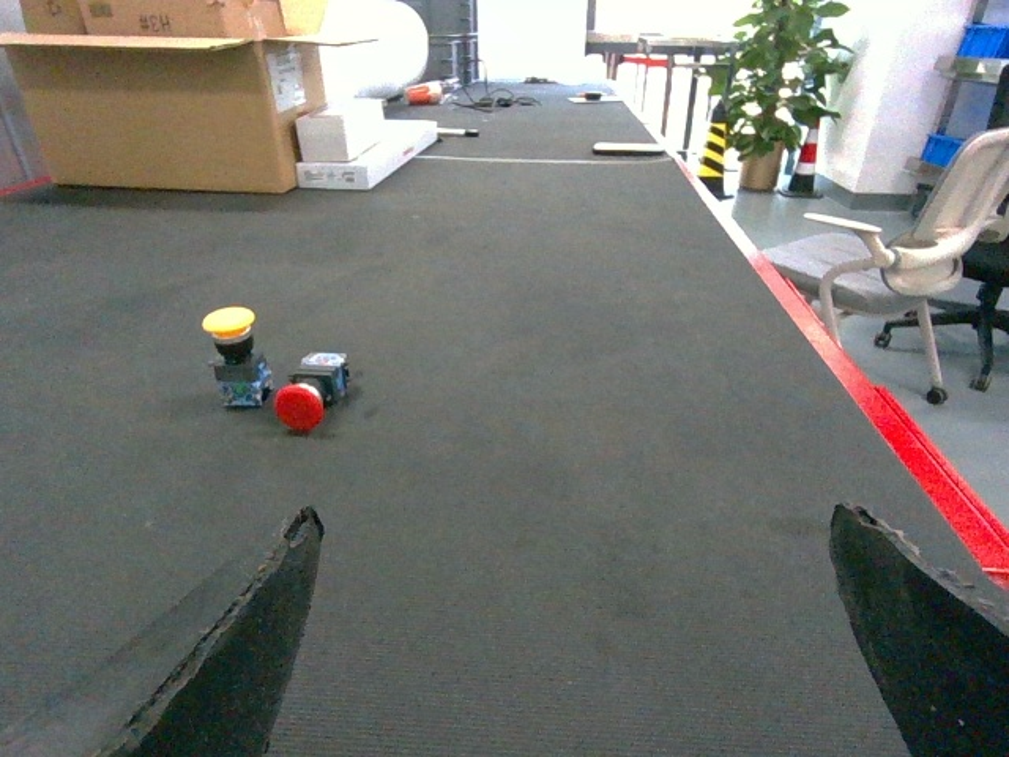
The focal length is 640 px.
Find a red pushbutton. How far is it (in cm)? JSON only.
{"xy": [300, 409], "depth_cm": 48.9}
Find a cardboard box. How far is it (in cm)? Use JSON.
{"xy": [338, 133], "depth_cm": 114.1}
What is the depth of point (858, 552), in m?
0.094
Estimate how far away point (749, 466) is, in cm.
47.6
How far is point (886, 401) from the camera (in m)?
0.568
